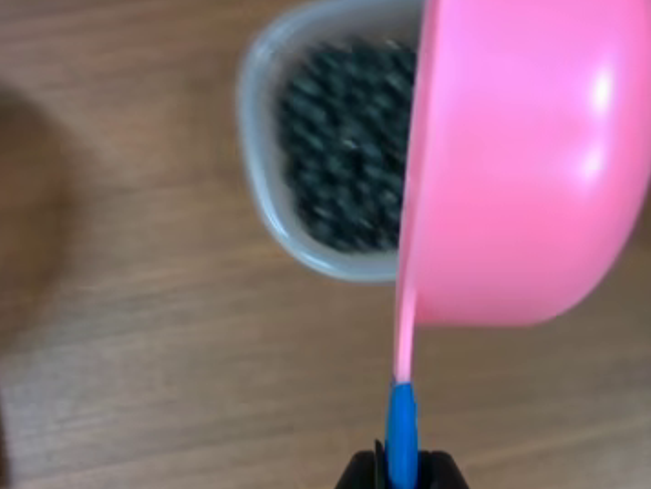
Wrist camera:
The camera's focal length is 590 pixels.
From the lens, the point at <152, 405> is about 31.2 centimeters away.
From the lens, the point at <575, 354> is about 29.7 centimeters away.
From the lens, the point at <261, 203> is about 24.3 centimeters away.
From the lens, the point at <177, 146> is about 32.3 centimeters away.
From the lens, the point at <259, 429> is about 30.7 centimeters away.
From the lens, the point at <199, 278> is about 31.6 centimeters away.
